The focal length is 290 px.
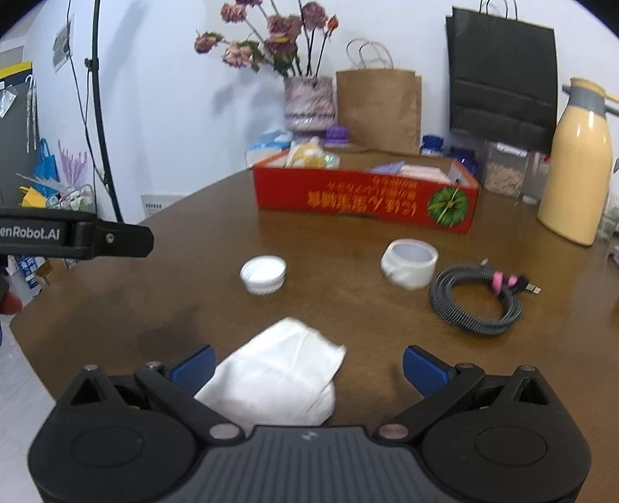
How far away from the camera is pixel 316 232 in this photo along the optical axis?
1.185ft

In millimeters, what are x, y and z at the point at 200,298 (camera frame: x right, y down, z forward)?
(-103, 18, 255)

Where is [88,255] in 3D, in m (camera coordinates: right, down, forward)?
(-0.103, -0.011, 0.104)

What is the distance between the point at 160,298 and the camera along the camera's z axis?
25.5cm

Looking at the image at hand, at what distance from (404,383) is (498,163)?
0.589 metres

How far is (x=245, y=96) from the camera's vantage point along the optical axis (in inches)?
29.57

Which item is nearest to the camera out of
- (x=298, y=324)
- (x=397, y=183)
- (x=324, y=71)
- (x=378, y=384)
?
(x=378, y=384)

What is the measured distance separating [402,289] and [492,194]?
0.476 meters

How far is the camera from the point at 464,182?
0.384 metres

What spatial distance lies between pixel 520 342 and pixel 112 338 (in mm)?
354

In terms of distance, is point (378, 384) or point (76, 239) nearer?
point (76, 239)

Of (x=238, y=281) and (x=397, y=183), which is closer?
(x=238, y=281)

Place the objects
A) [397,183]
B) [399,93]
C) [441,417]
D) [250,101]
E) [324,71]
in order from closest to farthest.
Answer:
[441,417] → [397,183] → [399,93] → [324,71] → [250,101]

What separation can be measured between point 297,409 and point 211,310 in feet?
0.428

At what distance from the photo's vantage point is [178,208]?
1.551 ft

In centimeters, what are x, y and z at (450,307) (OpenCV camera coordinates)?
(11.4, 2.3, 21.5)

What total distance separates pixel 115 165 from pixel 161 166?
39.4 cm

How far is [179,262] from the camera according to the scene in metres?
0.311

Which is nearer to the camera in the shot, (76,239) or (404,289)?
(76,239)

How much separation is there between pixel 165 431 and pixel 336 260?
266 millimetres

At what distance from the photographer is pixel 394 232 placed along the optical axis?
1.172ft

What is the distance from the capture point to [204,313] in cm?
23.7

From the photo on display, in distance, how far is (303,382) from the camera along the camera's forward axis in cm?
16.0
